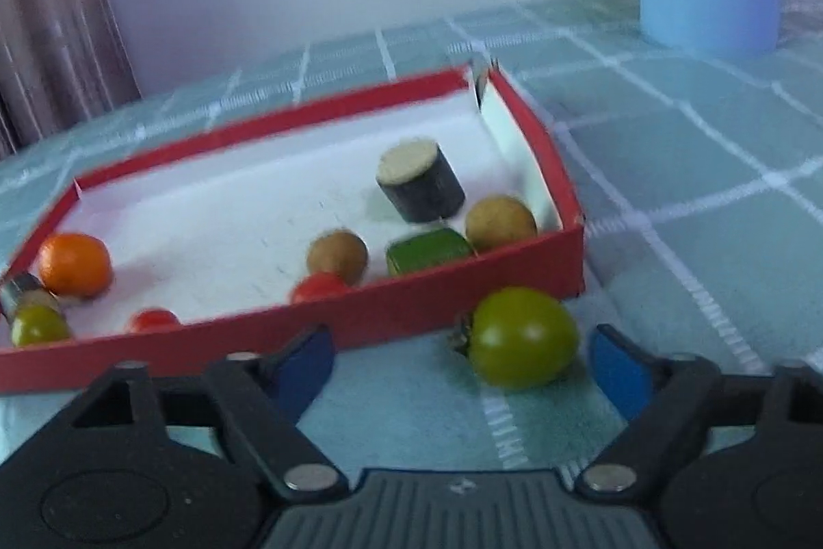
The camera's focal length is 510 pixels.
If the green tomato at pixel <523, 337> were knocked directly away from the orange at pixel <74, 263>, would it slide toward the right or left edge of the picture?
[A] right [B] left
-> [A] right
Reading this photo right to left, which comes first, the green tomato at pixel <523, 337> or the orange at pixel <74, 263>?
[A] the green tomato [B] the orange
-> [A] the green tomato
